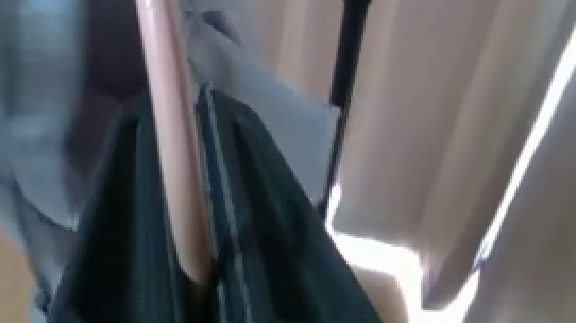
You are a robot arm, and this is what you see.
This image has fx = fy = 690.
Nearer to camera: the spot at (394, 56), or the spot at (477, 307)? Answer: the spot at (394, 56)
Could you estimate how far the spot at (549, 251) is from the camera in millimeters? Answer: 1057 millimetres
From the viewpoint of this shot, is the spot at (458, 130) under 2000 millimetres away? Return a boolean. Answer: true
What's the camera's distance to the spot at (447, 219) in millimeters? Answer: 1150 millimetres
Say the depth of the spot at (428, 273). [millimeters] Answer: 1233 millimetres
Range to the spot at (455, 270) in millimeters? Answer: 1193 millimetres
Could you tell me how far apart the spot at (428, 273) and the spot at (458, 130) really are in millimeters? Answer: 307 millimetres
